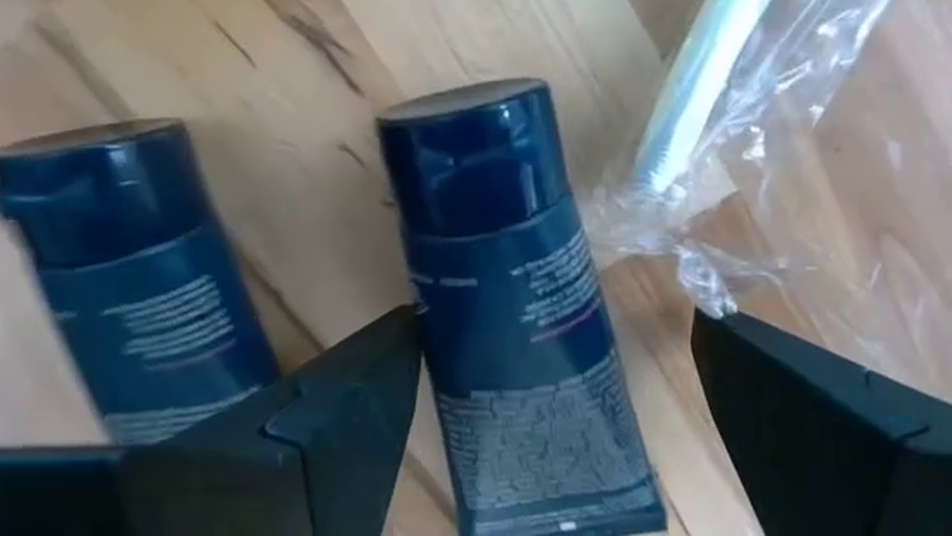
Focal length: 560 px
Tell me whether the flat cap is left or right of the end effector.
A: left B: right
A
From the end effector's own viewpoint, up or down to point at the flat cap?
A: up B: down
A
